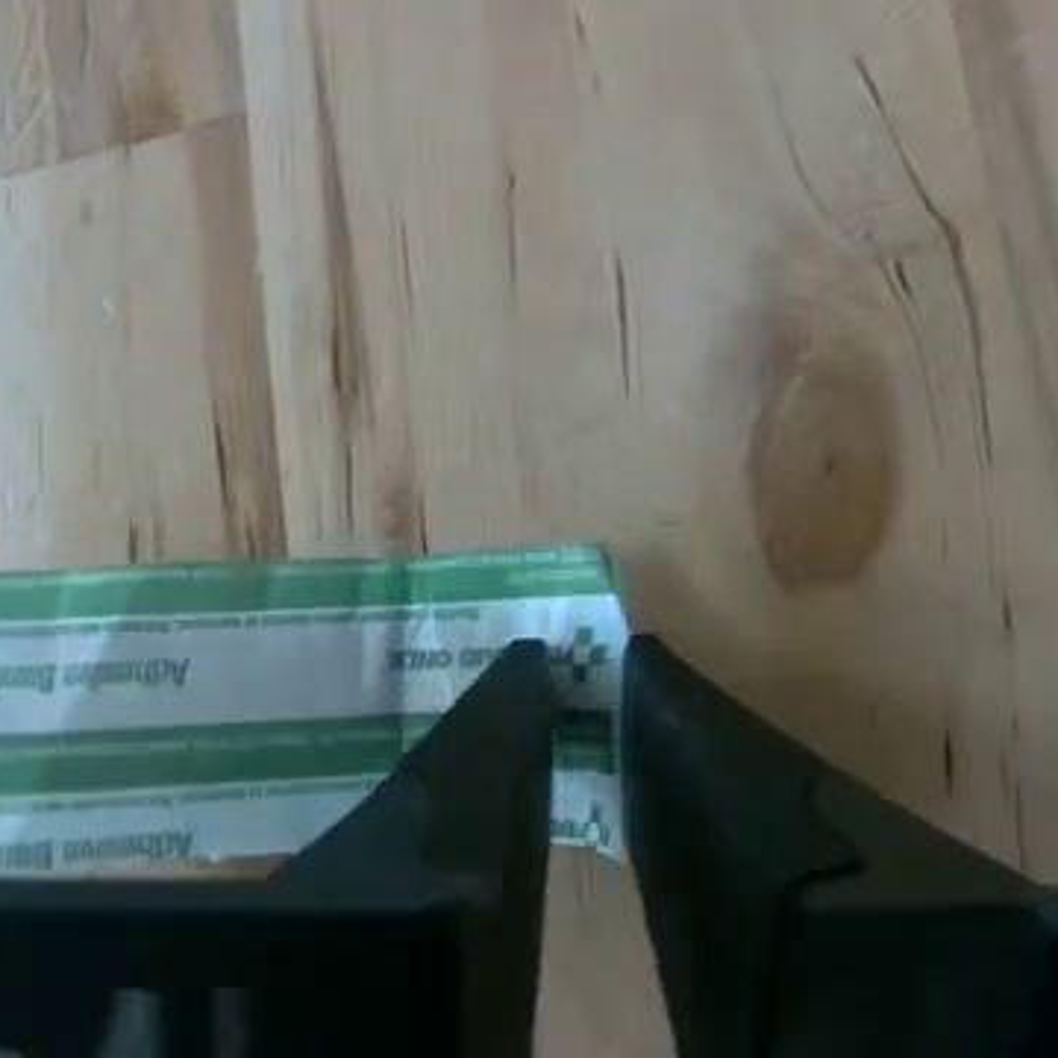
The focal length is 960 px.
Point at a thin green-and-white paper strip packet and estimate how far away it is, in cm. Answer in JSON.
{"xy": [160, 715], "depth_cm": 9.2}
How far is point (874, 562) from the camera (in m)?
0.083
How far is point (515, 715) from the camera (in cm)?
8.1
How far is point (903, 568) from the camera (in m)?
0.082
